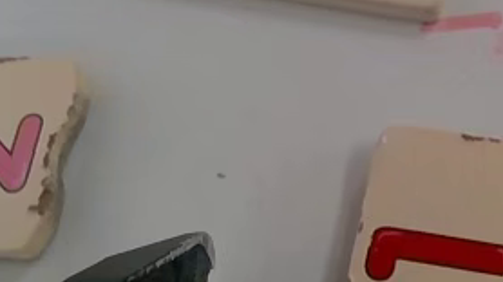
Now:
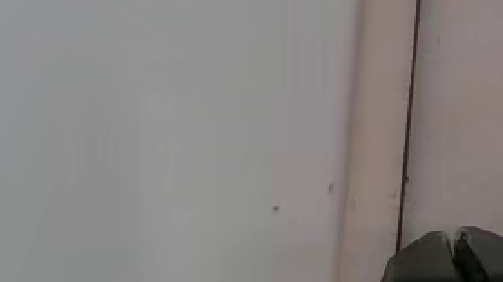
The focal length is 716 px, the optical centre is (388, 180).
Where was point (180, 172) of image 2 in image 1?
out of view
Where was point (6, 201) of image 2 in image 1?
out of view
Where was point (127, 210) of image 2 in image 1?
out of view
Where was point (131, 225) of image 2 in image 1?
out of view
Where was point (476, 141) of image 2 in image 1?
out of view
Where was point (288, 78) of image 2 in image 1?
out of view
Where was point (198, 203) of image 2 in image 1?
out of view
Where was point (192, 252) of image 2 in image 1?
out of view
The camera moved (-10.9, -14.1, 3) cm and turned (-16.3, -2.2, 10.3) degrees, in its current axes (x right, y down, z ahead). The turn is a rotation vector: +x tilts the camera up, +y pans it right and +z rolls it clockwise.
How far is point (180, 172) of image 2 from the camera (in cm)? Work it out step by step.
In image 1: out of view, so can't triangulate
Estimated depth: about 11.3 cm
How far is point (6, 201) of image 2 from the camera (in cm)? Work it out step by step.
In image 1: out of view, so can't triangulate
Estimated depth: about 11.7 cm
